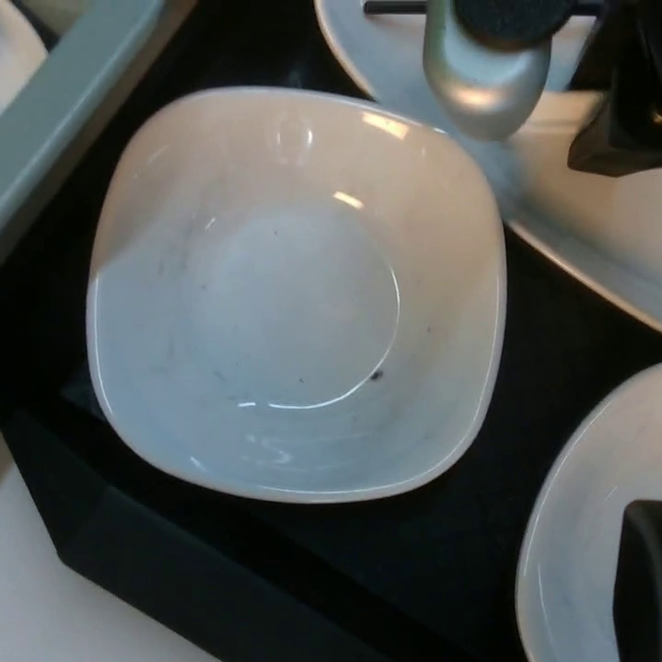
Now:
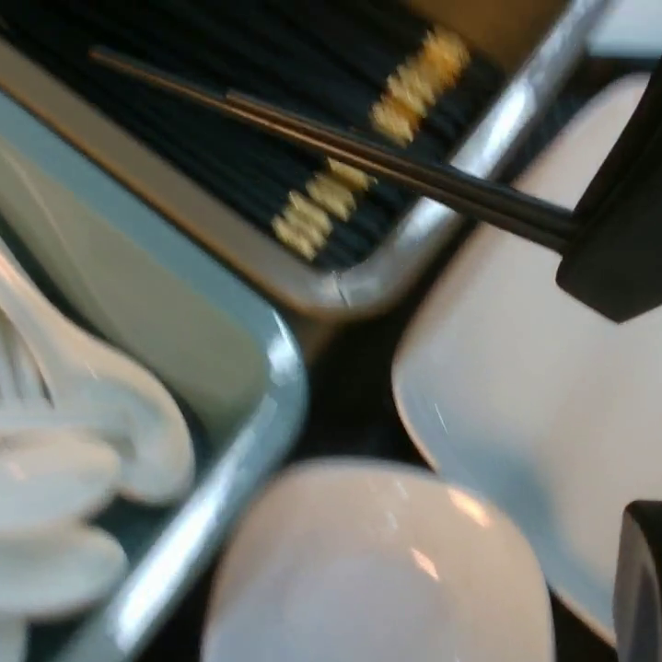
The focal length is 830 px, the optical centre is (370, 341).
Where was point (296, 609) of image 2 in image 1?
[210, 279]
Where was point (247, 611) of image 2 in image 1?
[147, 280]
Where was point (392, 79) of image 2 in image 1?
out of view
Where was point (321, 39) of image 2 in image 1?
out of view
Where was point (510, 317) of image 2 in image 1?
out of view
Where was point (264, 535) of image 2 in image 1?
[159, 190]
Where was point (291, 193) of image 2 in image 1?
out of view
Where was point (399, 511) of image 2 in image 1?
[326, 160]
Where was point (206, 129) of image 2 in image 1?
out of view
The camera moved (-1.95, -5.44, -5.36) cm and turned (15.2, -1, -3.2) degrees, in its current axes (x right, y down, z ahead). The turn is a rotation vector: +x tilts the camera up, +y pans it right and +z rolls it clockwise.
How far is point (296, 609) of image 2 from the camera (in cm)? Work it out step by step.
Match in image 1: (210, 279)
Lens distortion: small
Without the rotation = (210, 279) rotated by (-15.2, 1, 3.2) degrees = (220, 492)
Disparity in y = 492 - 609 = -117 px
Pixels from centre = 492 - 341 = 151 px
Depth = (focal length * move down - pixels from centre * move ahead) / disparity = (830 * (-5.44) - 151 * (-5.36)) / (-117) = (-4515.2 - (-809.36)) / (-117) = -3705.84 / (-117) = 31.7 cm
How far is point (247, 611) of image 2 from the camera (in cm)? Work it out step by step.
Match in image 1: (147, 280)
Lens distortion: small
Without the rotation = (147, 280) rotated by (-15.2, 1, 3.2) degrees = (157, 490)
Disparity in y = 490 - 611 = -121 px
Pixels from centre = 490 - 341 = 149 px
Depth = (focal length * move down - pixels from centre * move ahead) / disparity = (830 * (-5.44) - 149 * (-5.36)) / (-121) = (-4515.2 - (-798.64)) / (-121) = -3716.56 / (-121) = 30.7 cm
